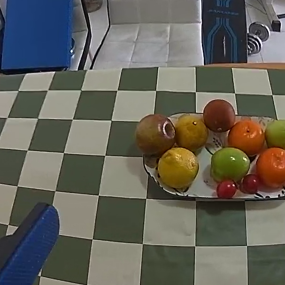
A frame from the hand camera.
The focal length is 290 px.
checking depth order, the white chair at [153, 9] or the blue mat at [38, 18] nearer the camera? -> The blue mat
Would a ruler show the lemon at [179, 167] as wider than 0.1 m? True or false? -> False
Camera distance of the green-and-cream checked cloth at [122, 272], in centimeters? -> 38.0 cm
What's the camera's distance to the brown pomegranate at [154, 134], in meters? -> 0.428 m
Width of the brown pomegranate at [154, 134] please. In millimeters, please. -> 62 mm
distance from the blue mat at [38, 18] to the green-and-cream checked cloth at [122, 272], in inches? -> 37.5 in
